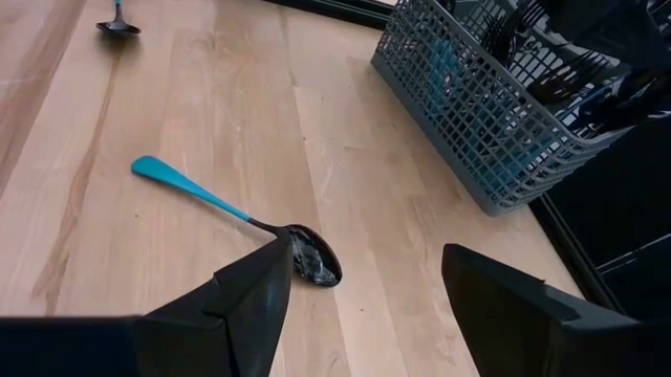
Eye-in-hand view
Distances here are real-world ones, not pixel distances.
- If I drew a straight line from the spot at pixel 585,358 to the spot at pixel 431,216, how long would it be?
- Approx. 326 mm
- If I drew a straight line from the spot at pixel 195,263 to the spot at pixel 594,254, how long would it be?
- Approx. 1504 mm
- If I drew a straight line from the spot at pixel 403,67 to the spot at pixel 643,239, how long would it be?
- Approx. 1196 mm
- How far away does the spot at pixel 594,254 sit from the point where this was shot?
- Approx. 1279 mm
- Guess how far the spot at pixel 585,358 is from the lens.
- Approx. 52 mm
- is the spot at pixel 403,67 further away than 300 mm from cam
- Yes
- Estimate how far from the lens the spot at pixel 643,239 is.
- Approx. 1135 mm
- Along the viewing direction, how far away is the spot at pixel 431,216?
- Approx. 372 mm
